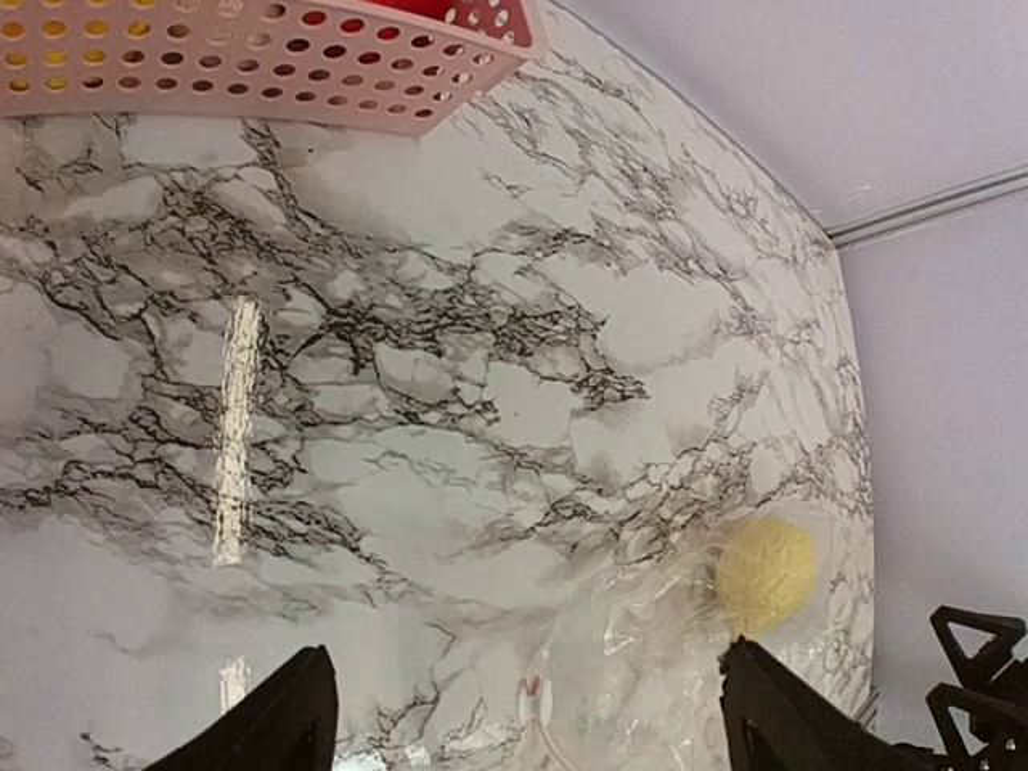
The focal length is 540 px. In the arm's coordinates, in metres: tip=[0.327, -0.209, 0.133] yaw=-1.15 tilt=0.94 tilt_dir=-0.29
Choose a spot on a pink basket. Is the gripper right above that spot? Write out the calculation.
Pink basket: pixel (344, 63)
Where the gripper would land: (312, 600)
Error right in the picture: about -0.027 m (as if seen from straight overhead; perspective puts the point's pixel right of the landing spot)
Error up in the picture: about 0.197 m
Picture right, in the arm's axes = (cos(yaw), sin(yaw)) = (cos(-1.15), sin(-1.15)) = (0.408, -0.913)
Picture up, in the arm's axes = (-sin(yaw), cos(yaw)) = (0.913, 0.408)
Move = error right * picture right + error up * picture up = -0.027 * (0.408, -0.913) + 0.197 * (0.913, 0.408) = (0.169, 0.105) m
New position = tip + move = (0.327, -0.209) + (0.169, 0.105) = (0.496, -0.104) m
Distance to move = sqrt(0.169^2 + 0.105^2) = 0.199 m
Lined up (within 0.02 m)? 0.199 >= 0.02, so no
